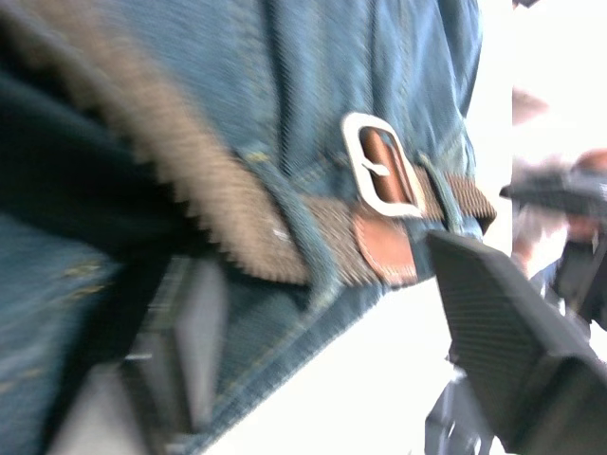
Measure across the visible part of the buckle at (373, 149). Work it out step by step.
Real span: about 4.1 cm
Opposite edges: (359, 112), (400, 216)
Apparent span = sqrt((400 - 359)^2 + (216 - 112)^2) = 112 px
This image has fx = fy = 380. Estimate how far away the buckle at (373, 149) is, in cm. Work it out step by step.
Distance from the camera = focal length * real span / apparent span = 380 * 4.1 / 112 = 13.9 cm
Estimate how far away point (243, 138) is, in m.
0.100
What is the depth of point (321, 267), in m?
0.099
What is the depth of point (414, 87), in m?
0.193
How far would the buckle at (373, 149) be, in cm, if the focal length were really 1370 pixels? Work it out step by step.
Distance from the camera = focal length * real span / apparent span = 1370 * 4.1 / 112 = 50.2 cm
